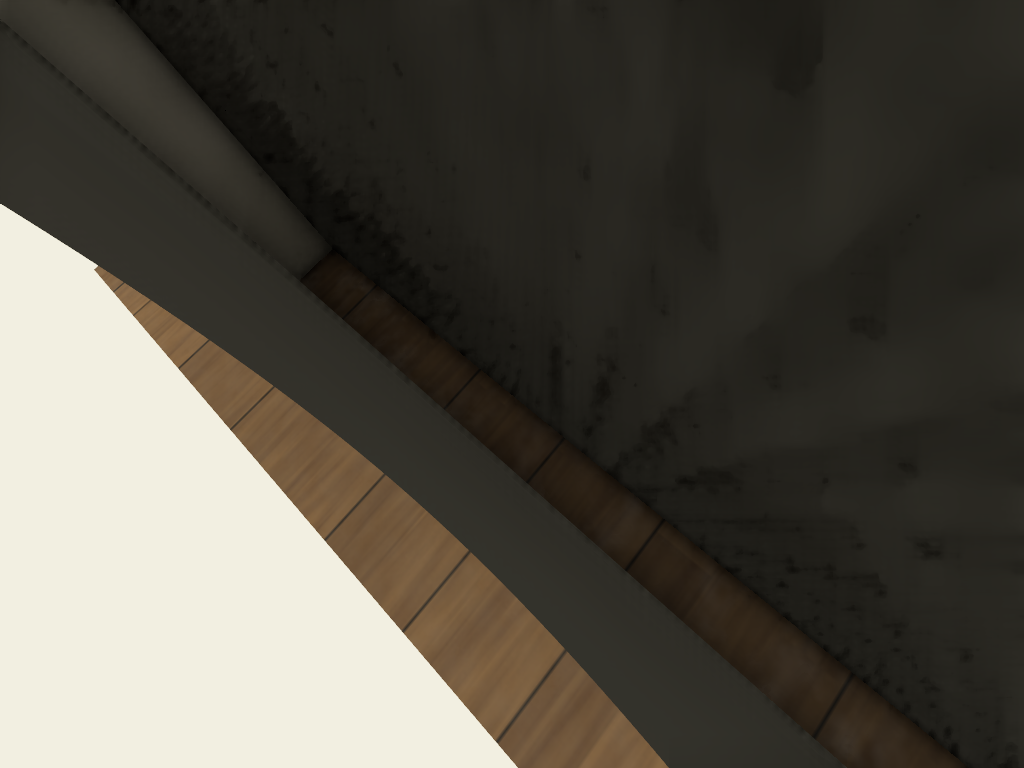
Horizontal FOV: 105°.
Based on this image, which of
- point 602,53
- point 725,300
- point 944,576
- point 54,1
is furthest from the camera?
point 54,1

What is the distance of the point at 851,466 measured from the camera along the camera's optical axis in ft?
0.556

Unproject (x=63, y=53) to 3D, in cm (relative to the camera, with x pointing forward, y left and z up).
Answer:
(44.0, 50.1, 36.9)

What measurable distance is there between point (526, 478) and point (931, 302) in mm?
603

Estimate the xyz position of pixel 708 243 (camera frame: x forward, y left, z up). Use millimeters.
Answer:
(128, -64, 46)

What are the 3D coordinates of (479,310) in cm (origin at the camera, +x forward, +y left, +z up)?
(40.1, 3.3, 7.5)

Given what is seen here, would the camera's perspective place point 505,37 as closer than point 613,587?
No

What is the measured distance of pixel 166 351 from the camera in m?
0.836

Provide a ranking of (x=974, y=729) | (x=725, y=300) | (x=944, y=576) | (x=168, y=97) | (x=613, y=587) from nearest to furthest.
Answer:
(x=613, y=587), (x=725, y=300), (x=944, y=576), (x=974, y=729), (x=168, y=97)

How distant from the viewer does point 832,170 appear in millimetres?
88

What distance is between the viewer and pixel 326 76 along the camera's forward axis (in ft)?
0.741

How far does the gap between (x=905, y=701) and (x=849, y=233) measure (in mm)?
646

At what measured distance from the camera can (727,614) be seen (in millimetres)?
572

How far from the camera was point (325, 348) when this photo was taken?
0.156 feet

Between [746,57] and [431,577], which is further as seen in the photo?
[431,577]

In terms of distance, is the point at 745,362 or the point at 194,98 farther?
the point at 194,98

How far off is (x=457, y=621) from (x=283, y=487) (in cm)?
38.9

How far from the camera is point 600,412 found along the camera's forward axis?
38.5cm

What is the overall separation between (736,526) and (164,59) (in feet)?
2.824

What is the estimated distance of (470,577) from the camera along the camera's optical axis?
2.063ft

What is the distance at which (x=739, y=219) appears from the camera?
11.4cm

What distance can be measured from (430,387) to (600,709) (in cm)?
56.2

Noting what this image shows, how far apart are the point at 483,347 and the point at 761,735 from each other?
0.510 m
